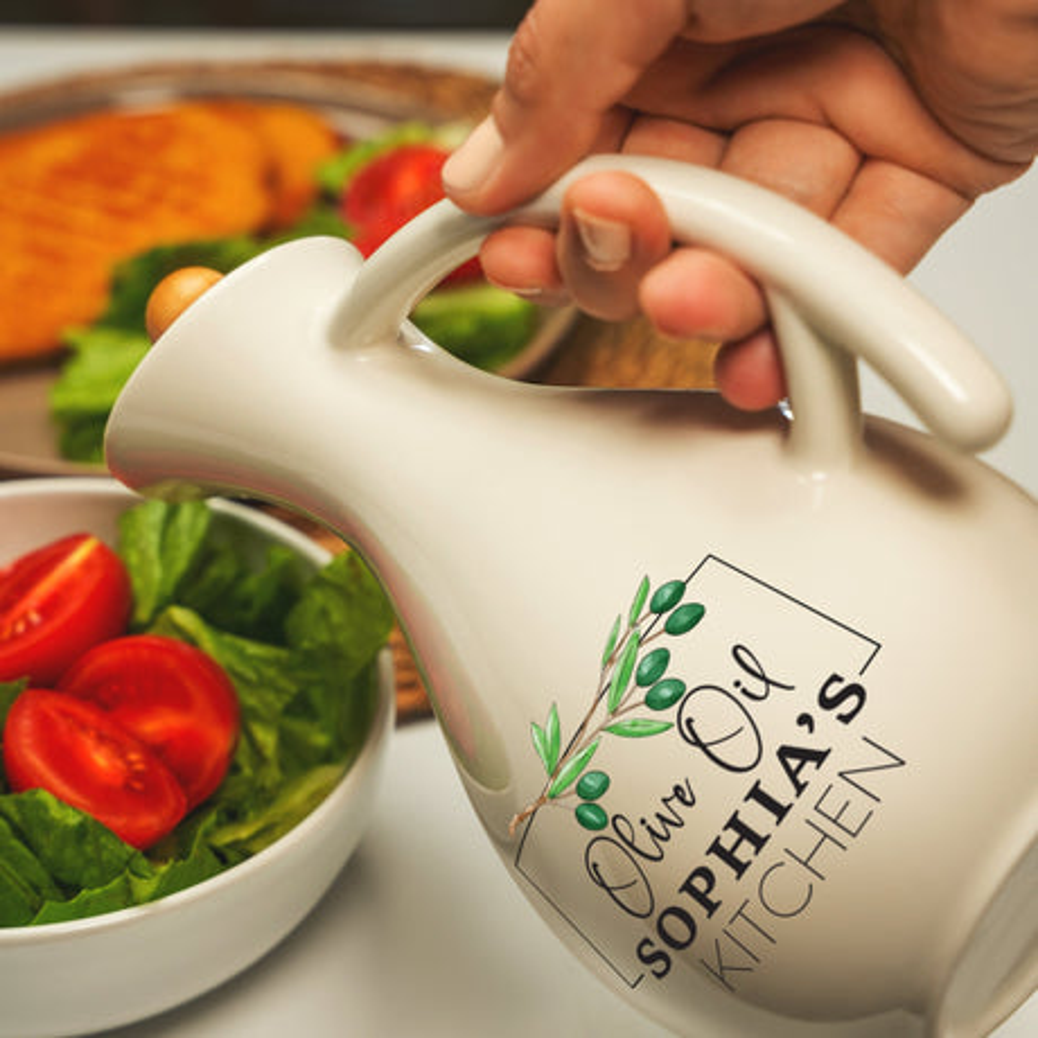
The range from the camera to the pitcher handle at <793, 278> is 376 mm.
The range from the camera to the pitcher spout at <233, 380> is 430 mm.
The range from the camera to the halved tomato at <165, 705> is 502 mm.
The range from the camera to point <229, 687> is 516 mm.
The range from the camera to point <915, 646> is 378 mm.
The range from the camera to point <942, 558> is 382 mm.
